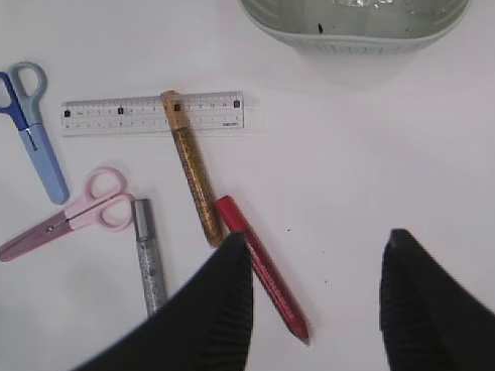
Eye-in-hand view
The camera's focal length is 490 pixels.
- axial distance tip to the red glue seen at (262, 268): 21.2 centimetres
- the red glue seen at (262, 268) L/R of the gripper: Left
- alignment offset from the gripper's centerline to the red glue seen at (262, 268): Left 3.7 centimetres, down 17.7 centimetres
